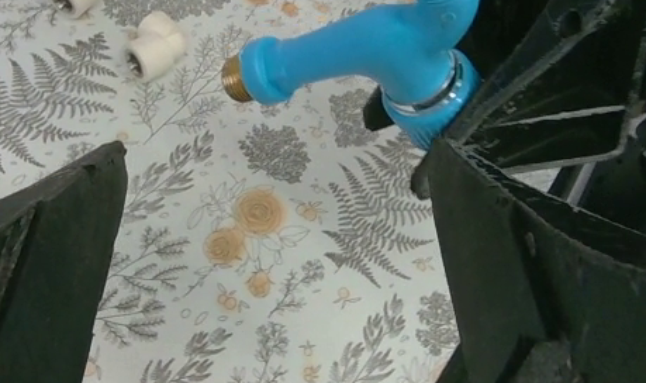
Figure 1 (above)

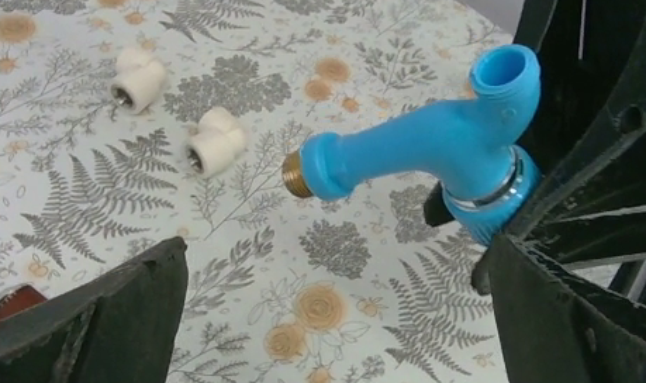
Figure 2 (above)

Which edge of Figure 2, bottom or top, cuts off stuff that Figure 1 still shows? bottom
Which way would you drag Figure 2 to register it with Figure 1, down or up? up
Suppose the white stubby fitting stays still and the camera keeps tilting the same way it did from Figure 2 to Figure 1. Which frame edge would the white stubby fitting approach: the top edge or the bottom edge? the top edge
